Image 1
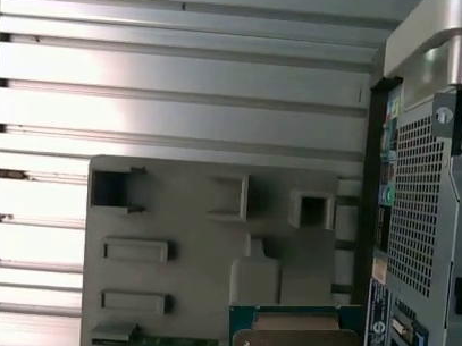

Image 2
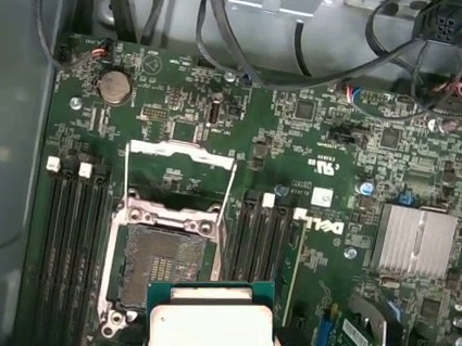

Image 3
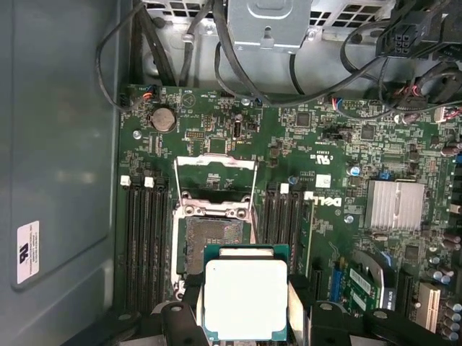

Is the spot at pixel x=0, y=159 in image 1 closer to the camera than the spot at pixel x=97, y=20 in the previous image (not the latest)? No
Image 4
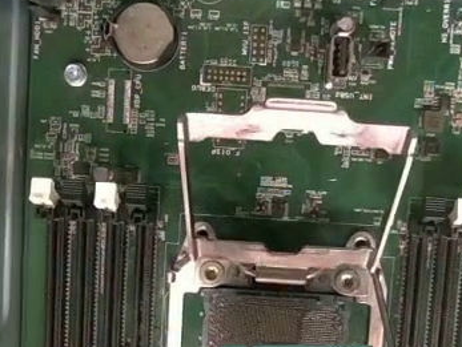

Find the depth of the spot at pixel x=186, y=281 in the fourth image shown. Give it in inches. 7.3 inches
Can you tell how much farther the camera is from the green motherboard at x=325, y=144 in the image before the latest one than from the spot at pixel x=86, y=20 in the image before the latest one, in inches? 2.4 inches
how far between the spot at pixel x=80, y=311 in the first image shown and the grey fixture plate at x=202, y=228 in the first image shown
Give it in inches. 5.3 inches
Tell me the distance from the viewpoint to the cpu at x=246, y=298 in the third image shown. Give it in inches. 5.6 inches
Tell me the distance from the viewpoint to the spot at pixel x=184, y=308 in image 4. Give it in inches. 7.3 inches
